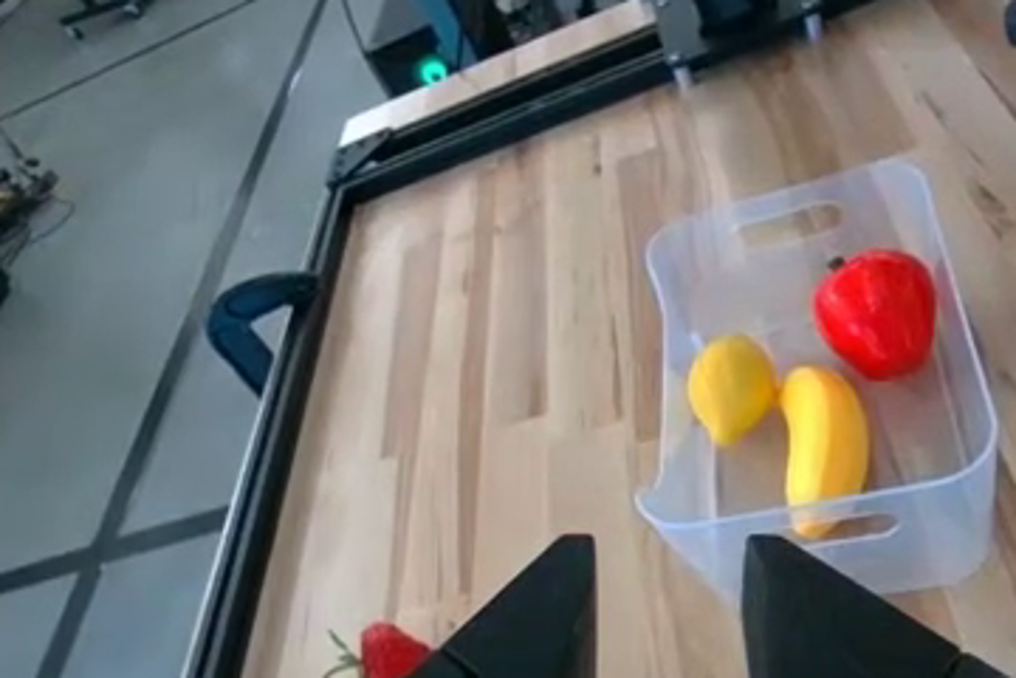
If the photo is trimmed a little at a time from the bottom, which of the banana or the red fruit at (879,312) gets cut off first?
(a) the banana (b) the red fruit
(a) the banana
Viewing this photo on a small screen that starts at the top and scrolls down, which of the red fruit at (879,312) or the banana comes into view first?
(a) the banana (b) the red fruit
(b) the red fruit
